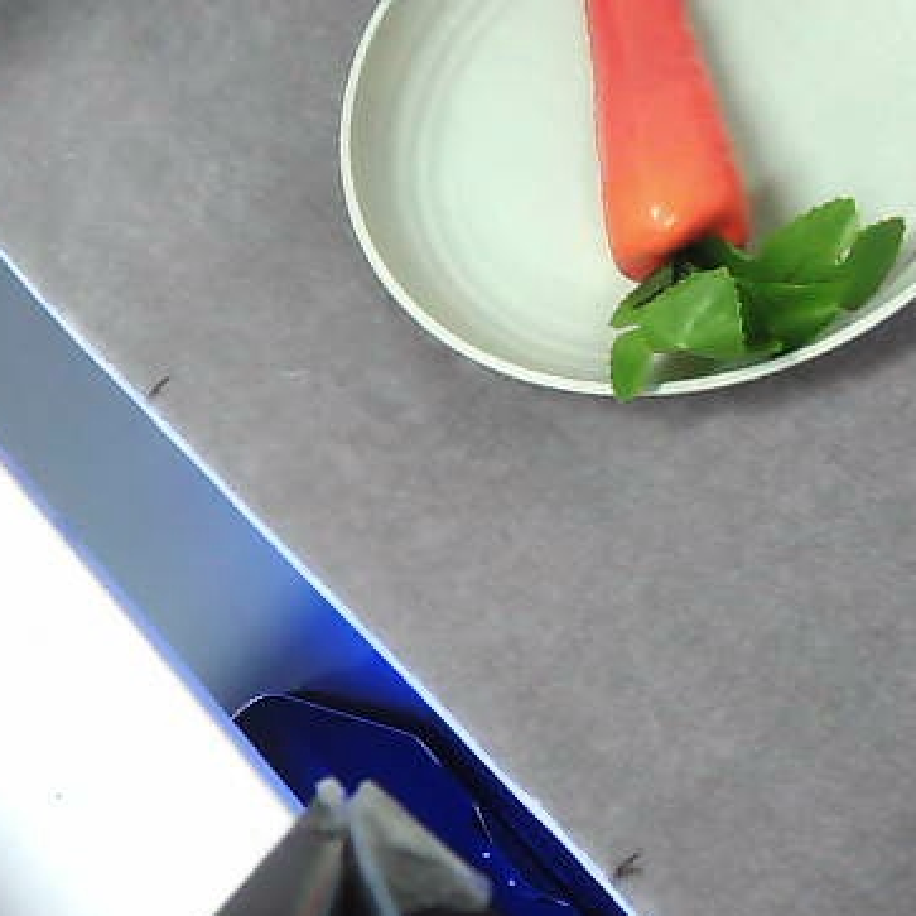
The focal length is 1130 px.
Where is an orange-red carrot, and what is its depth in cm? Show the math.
Pixel: (669, 177)
Edges: (598, 142), (723, 126)
Span in the image = sqrt((723 - 598)**2 + (142 - 126)**2) = 126 px
Actual span ~ 3.4 cm
Distance from the camera = focal length * actual span / span in the image = 1130 * 3.4 / 126 = 30.5 cm
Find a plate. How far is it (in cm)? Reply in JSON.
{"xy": [904, 107], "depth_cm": 32.9}
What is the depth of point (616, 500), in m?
0.331
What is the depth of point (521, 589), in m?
0.334
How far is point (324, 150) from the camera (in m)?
0.391
